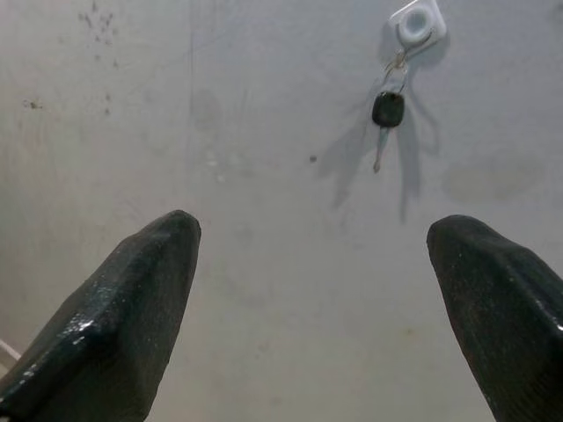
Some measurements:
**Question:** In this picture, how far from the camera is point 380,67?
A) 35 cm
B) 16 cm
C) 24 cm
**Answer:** A

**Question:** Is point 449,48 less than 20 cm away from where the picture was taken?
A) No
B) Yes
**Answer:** A

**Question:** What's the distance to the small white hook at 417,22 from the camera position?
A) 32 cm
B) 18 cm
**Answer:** A

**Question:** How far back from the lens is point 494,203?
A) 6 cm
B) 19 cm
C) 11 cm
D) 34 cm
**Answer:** D

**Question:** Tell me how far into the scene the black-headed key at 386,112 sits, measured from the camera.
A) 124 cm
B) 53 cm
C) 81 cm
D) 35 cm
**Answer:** D

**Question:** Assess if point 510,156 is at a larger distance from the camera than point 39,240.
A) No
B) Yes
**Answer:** A

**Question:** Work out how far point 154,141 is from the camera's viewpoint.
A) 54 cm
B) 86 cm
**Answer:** A

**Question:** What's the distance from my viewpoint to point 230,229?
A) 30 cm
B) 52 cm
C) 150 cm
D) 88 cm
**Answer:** B

